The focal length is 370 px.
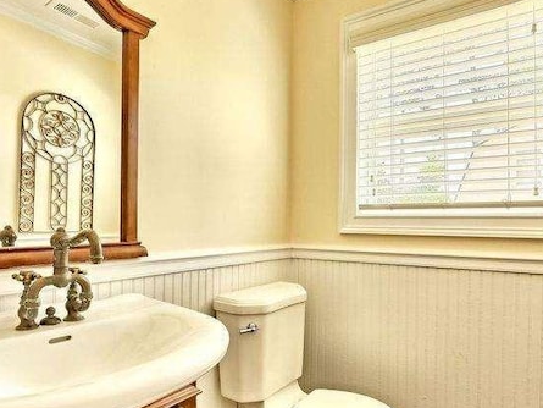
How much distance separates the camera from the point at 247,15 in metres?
1.77

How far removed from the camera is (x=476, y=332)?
1.47 meters

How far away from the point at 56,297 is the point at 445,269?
1429 millimetres

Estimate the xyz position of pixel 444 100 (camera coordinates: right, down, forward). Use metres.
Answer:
(0.75, -0.44, 1.63)

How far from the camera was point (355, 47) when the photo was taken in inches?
71.9

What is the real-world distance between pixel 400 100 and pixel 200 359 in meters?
1.49

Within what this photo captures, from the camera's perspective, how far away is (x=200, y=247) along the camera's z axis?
148 centimetres

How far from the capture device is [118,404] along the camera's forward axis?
1.79 feet

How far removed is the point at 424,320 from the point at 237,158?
108 cm

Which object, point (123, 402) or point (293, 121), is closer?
point (123, 402)

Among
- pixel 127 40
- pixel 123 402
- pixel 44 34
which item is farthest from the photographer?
pixel 127 40

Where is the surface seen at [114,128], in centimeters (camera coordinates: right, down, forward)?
(-50, -23, 118)

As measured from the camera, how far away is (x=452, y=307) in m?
1.52

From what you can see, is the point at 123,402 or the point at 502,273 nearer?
the point at 123,402

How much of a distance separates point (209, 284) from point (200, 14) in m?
1.09

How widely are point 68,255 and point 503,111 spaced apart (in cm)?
164

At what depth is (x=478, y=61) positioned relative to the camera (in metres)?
1.56

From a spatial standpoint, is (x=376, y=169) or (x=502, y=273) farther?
(x=376, y=169)

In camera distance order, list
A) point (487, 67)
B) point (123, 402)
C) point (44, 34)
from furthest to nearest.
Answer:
point (487, 67) > point (44, 34) > point (123, 402)

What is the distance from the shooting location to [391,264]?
167 centimetres

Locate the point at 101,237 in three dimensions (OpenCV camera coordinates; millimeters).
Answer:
(-519, 104, 1126)

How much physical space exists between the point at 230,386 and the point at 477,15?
179cm

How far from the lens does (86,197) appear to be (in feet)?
3.63
